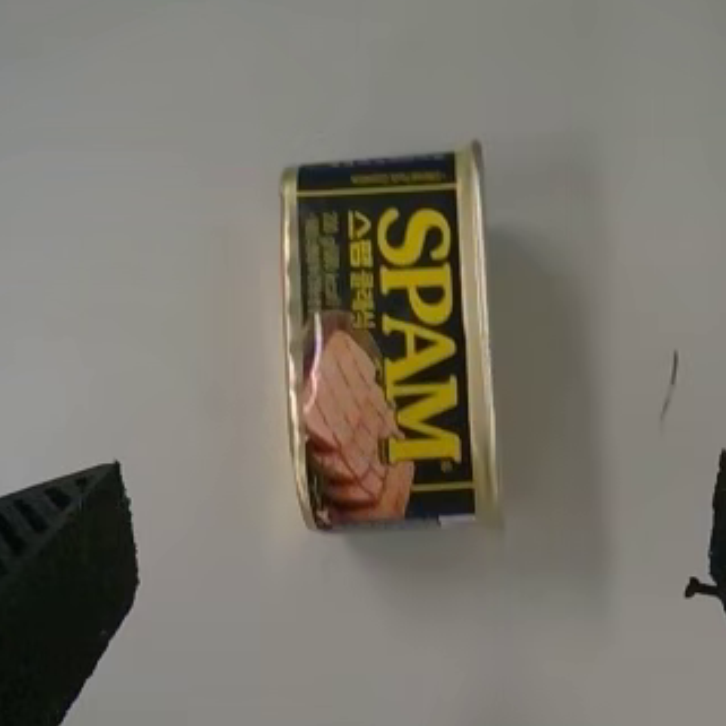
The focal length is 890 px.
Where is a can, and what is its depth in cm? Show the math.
Position in the image: (383, 279)
Edges: (377, 162), (397, 526)
Size in pixels = √((397 - 377)² + (526 - 162)²) = 365 px
Physical size ≈ 9.2 cm
Depth = focal length · physical size / size in pixels = 890 · 9.2 / 365 = 22.4 cm
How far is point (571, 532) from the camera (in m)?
0.27
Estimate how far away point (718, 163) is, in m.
0.28
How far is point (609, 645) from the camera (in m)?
0.26
